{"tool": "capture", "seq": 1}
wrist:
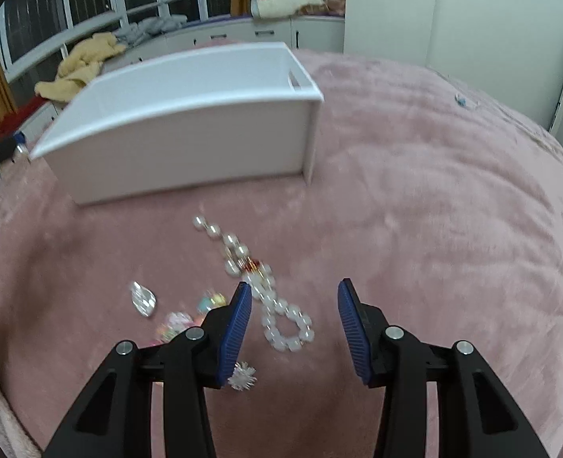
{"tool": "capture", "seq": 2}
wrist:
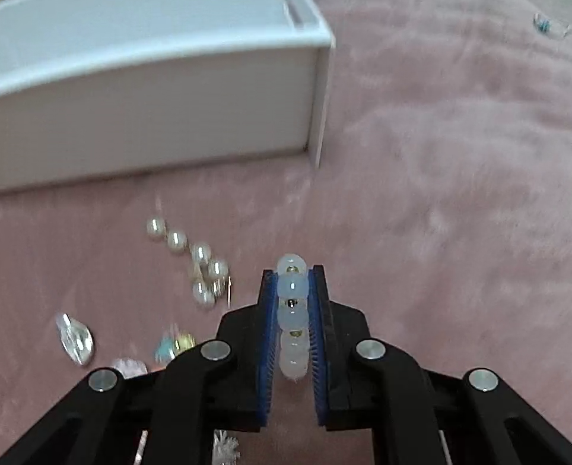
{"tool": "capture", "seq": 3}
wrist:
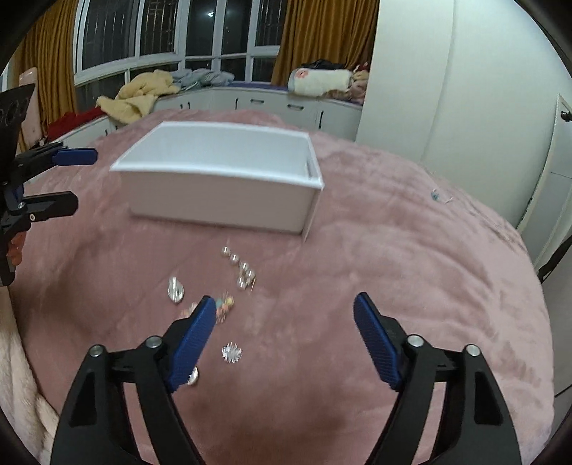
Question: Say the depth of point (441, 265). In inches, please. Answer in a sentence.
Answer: Point (441, 265) sits about 11.5 inches away.

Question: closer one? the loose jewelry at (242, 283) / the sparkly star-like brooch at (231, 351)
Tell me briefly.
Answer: The sparkly star-like brooch, it seems.

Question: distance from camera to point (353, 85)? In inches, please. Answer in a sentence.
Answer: Its depth is about 46.1 inches.

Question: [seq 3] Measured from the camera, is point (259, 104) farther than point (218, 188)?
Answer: yep

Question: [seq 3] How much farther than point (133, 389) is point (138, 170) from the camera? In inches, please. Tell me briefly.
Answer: by 3.2 inches

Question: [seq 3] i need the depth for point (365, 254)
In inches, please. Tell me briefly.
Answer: Around 12.0 inches.

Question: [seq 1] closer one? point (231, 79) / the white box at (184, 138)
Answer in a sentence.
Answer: That would be the white box at (184, 138).

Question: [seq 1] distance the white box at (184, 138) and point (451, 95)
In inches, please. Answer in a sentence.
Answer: It comes to 18.5 inches.

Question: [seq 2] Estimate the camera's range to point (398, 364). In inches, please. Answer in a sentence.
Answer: I'd estimate 3.0 inches.

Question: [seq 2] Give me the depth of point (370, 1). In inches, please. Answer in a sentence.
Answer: I'd say 14.3 inches.

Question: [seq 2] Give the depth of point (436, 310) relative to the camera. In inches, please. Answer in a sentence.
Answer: The depth is 7.0 inches.

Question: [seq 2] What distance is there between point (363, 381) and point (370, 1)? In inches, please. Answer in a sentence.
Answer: My estimate is 16.8 inches.

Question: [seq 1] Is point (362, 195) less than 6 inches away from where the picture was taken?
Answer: nope

